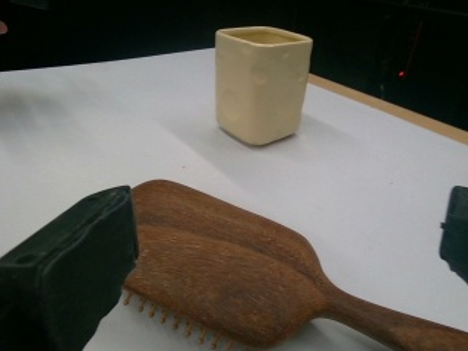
1. If a function returns true when its first argument is farther from the camera, does `check(the cup, the hairbrush)` return true?
Yes
2. A list sorted from nearest to farthest from the camera puts the cup before the hairbrush. Is that order correct or wrong?
Wrong
3. Would the hairbrush have a bigger row number than the cup in an image array where row 0 is the top?
Yes
